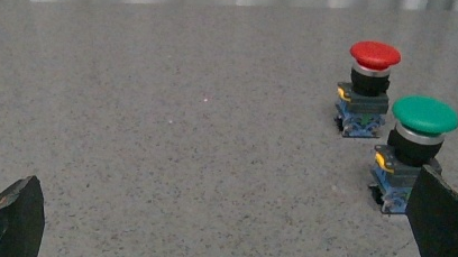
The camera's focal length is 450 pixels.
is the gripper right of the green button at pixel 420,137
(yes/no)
no
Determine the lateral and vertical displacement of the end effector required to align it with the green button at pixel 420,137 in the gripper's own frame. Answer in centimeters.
right: 14.1; down: 9.2
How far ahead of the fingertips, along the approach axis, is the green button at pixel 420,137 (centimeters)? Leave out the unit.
14.7
